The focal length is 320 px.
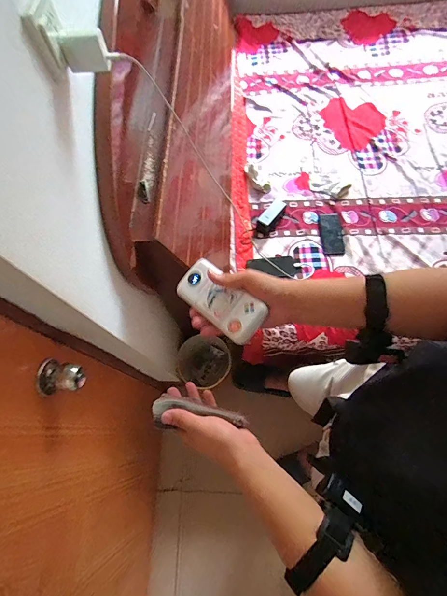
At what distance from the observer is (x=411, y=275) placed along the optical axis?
40.9 cm

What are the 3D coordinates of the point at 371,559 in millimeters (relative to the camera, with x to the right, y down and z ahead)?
(161, 283, 342)

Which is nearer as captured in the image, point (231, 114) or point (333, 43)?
point (231, 114)

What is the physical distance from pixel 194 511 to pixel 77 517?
76.2 centimetres

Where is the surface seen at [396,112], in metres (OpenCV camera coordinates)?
(0.733, -0.786, 1.340)

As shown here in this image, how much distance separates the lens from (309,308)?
1.424ft

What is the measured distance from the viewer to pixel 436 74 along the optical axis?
1.428m

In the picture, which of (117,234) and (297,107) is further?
(297,107)

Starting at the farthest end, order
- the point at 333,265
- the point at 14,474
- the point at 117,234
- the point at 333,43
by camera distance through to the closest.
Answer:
the point at 333,43, the point at 333,265, the point at 117,234, the point at 14,474

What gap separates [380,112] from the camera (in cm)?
135.1

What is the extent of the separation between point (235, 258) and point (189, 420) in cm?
76.5

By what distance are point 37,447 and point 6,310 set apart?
0.813 ft

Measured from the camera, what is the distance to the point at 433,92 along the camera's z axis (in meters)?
1.391

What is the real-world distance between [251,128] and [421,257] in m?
0.862

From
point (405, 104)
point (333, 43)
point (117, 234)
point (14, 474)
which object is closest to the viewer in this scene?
point (14, 474)

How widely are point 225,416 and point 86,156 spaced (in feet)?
1.724

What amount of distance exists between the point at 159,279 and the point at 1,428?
20.74 inches

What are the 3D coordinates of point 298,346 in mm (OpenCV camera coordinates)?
(248, 162, 1051)

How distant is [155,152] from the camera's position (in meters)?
0.825

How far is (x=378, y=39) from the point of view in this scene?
1.516m

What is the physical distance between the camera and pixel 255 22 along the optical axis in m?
1.632

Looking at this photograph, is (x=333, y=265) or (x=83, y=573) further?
(x=333, y=265)

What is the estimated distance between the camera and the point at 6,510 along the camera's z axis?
1.638 feet
